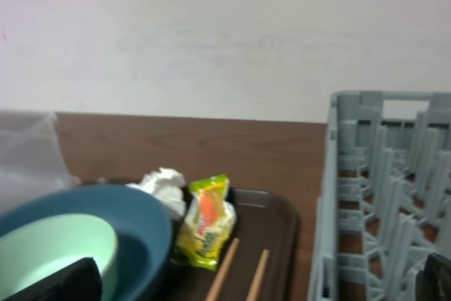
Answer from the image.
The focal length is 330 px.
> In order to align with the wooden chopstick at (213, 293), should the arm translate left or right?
left
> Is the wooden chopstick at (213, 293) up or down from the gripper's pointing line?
down
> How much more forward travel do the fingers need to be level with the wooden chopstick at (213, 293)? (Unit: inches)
5.6
